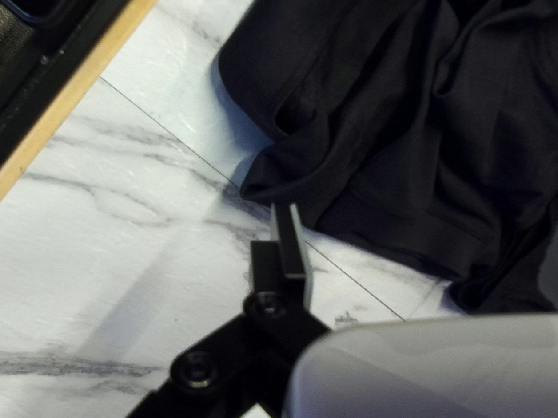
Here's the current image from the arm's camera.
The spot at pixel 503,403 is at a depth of 0.066 m.
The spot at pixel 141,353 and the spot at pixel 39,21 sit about 0.192 m from each other.
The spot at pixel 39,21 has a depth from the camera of 0.172 m.
